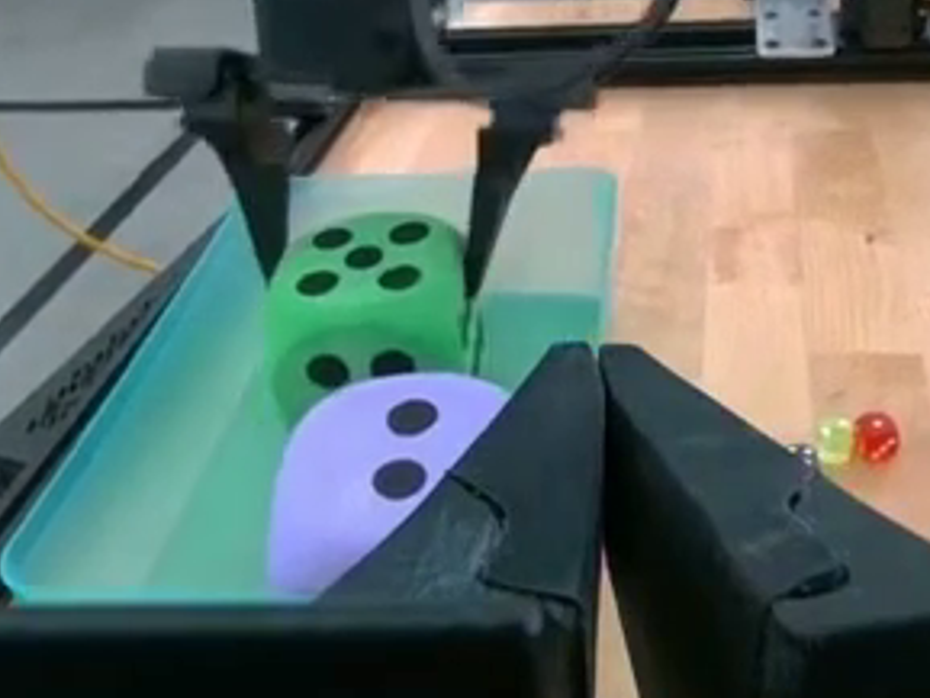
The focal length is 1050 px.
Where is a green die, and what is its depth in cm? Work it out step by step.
Location: (365, 316)
Edges: (264, 337), (462, 279)
Size in the image = √((462 − 264)² + (337 − 279)²) = 206 px
True size ≈ 8.4 cm
Depth = focal length × true size ÷ size in the image = 1050 × 8.4 ÷ 206 = 42.8 cm
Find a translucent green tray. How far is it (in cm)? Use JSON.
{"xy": [143, 529], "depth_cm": 40.5}
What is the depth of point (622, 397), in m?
0.092
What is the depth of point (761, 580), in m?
0.061
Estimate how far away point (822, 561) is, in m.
0.063
